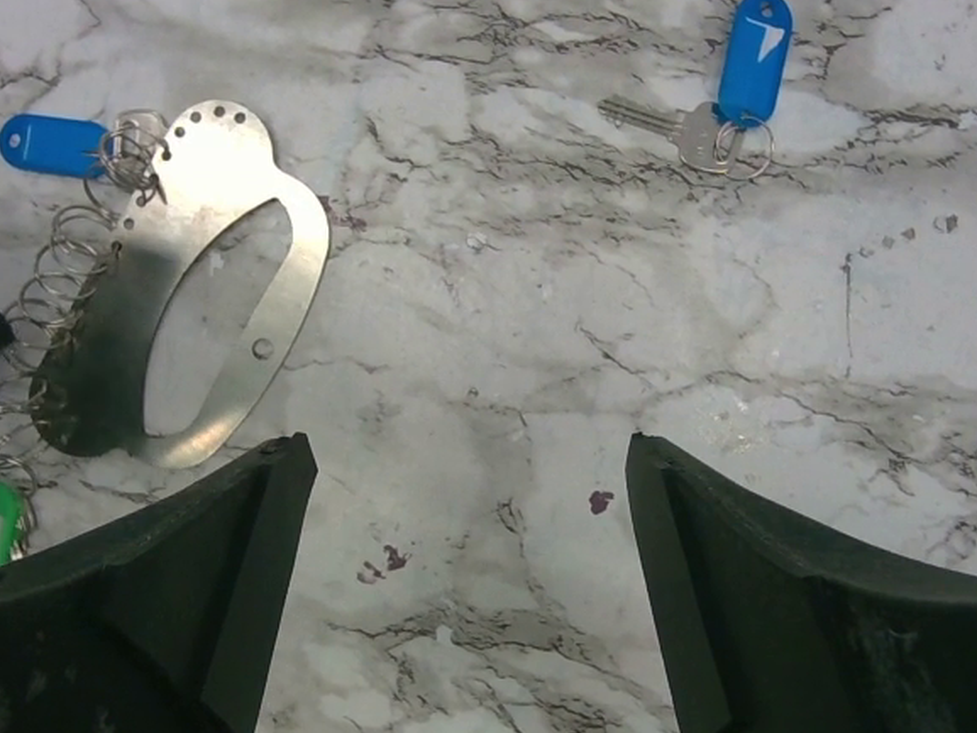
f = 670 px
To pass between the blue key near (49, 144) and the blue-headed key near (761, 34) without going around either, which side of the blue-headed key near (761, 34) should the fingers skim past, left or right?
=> left
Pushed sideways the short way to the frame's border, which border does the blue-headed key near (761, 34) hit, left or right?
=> right
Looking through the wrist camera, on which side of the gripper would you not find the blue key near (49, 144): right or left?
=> right
